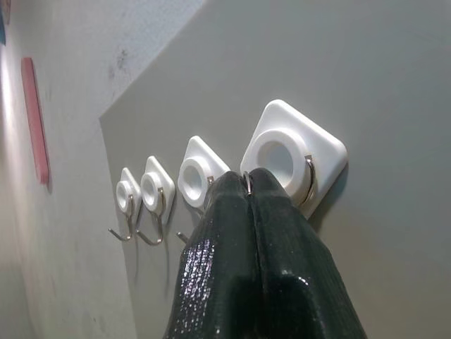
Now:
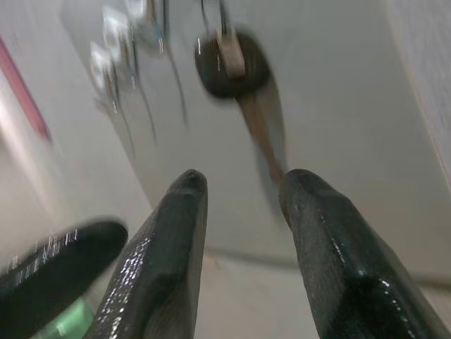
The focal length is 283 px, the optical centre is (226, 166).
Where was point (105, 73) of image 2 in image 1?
[130, 199]
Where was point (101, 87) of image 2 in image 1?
[121, 208]
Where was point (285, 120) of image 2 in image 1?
out of view
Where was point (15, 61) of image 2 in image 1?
[42, 109]
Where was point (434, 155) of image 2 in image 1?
out of view
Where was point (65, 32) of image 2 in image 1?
[100, 131]
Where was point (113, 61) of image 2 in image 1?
[143, 202]
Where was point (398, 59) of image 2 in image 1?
out of view
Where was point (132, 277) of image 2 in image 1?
on the gripper
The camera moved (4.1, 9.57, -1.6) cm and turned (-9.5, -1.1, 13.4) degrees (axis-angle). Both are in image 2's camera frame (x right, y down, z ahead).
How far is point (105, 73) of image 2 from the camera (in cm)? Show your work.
Same point in image 1: (130, 199)
Lens distortion: small
With the camera's turn undone = (130, 199) rotated by (9.5, 1.1, -13.4) degrees = (142, 173)
Parallax in y = 173 - 73 = 100 px
Pixels from centre = 173 - 166 = 7 px
Depth = (focal length * move down - pixels from centre * move ahead) / parallax = (283 * 9.57 - 7 * (-1.6)) / 100 = (2708.31 - (-11.2)) / 100 = 2719.51 / 100 = 27.2 cm
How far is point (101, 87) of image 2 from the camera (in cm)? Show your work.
Same point in image 1: (121, 208)
Lens distortion: small
With the camera's turn undone = (121, 208) rotated by (9.5, 1.1, -13.4) degrees = (136, 183)
Parallax in y = 183 - 87 = 96 px
Pixels from centre = 183 - 166 = 17 px
Depth = (focal length * move down - pixels from centre * move ahead) / parallax = (283 * 9.57 - 17 * (-1.6)) / 96 = (2708.31 - (-27.2)) / 96 = 2735.51 / 96 = 28.5 cm
